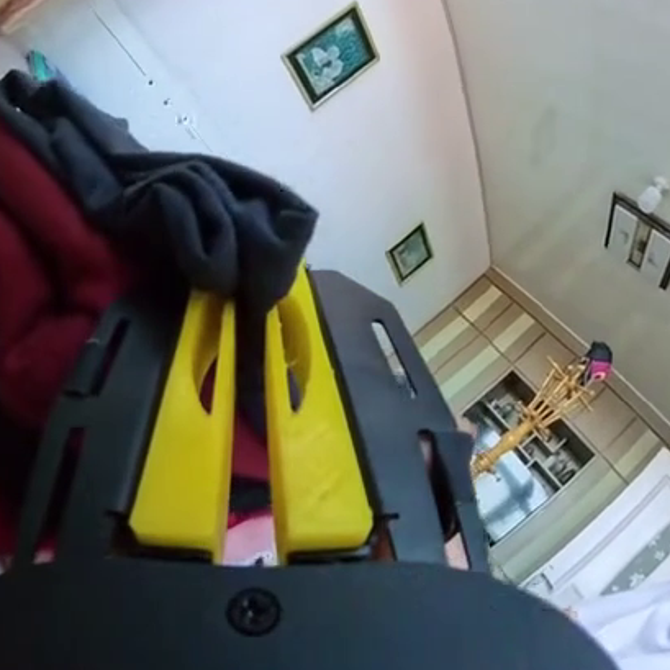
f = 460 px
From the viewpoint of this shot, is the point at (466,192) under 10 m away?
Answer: Yes.
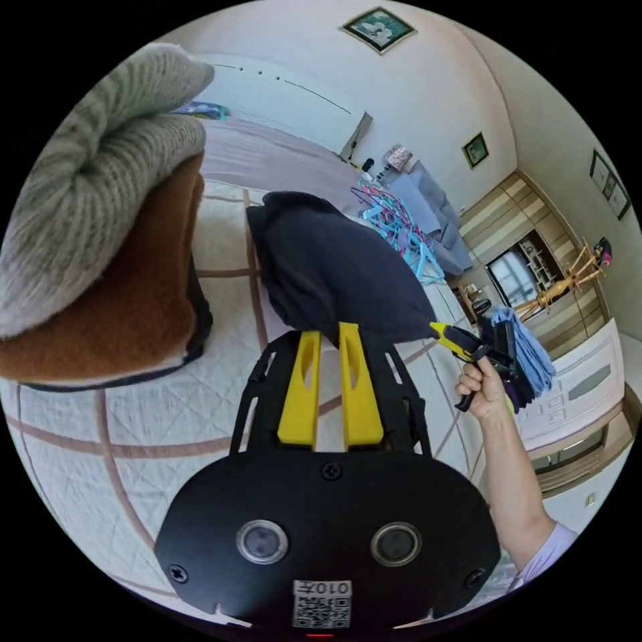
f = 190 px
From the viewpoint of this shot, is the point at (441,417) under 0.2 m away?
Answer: No.
